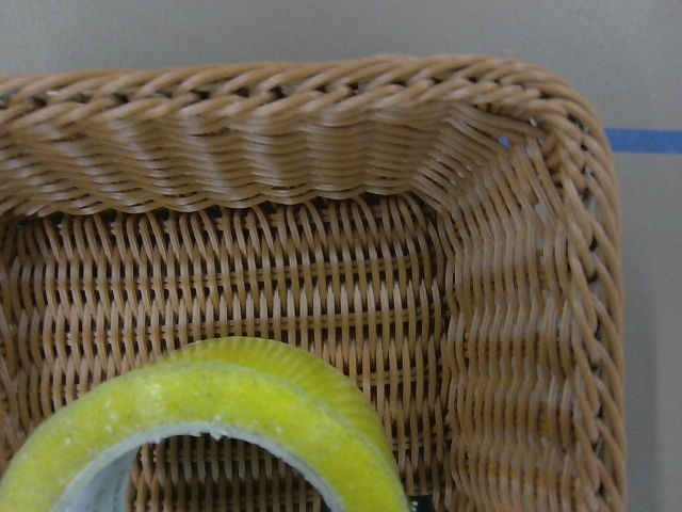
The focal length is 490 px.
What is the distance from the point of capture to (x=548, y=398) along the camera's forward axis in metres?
0.154

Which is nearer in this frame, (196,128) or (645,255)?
(196,128)

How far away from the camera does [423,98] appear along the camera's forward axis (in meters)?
0.143

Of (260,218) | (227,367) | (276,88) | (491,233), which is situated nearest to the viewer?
(227,367)

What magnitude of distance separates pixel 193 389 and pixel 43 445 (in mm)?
40

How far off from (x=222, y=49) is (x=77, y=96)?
0.083m

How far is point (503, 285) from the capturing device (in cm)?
17.2

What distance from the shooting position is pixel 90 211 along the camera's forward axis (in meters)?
0.192

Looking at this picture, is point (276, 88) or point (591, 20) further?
point (591, 20)

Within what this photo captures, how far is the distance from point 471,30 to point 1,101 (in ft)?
0.583

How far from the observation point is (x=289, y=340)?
0.638ft

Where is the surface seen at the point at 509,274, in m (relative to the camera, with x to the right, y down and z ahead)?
(0.057, 0.006, 0.168)

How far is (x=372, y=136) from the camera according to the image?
16.1 cm

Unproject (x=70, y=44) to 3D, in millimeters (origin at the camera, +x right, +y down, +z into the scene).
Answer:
(-116, -92, 211)

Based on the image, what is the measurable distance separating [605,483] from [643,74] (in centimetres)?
17.0

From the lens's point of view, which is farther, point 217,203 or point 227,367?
point 217,203

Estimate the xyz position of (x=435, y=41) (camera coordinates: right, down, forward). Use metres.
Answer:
(0.040, -0.093, 0.212)

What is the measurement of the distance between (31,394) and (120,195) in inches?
3.48

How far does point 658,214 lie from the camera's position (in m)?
0.213

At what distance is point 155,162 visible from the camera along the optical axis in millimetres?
167

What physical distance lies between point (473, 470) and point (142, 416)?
126 mm

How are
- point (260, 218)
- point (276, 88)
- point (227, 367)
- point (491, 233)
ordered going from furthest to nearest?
point (260, 218) → point (491, 233) → point (276, 88) → point (227, 367)

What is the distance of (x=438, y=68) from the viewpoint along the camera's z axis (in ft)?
0.469
